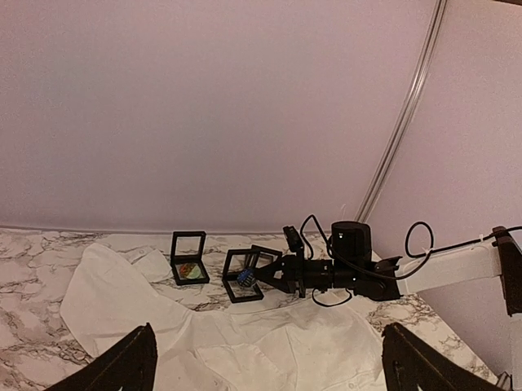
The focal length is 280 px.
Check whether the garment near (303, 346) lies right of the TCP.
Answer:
Yes
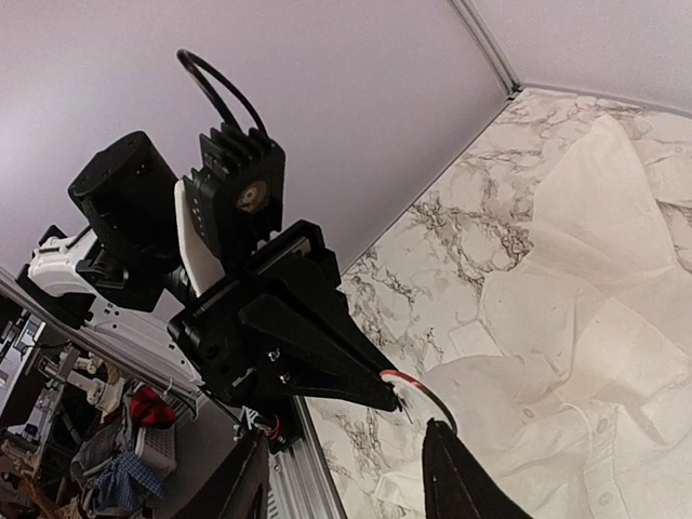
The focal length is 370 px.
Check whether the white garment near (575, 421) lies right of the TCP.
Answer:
Yes
